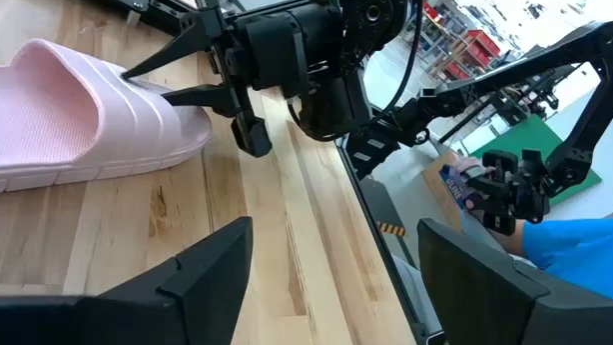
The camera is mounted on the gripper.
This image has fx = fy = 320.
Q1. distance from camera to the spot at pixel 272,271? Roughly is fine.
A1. Around 29 centimeters.

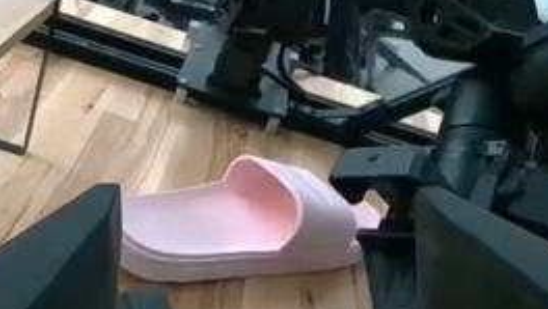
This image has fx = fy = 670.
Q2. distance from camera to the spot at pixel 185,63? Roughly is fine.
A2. Around 78 centimeters.

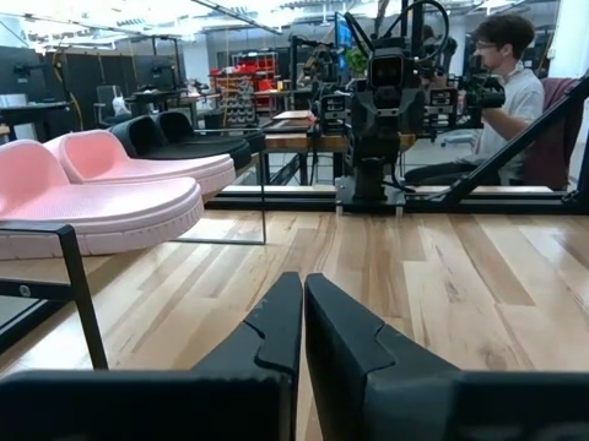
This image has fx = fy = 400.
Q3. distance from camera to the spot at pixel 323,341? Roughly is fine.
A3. Around 8 centimeters.

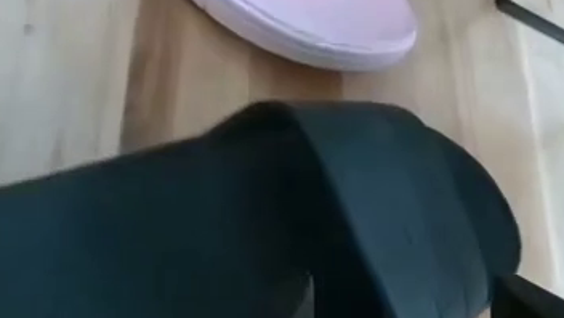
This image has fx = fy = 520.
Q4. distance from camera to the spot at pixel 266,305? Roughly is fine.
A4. Around 9 centimeters.

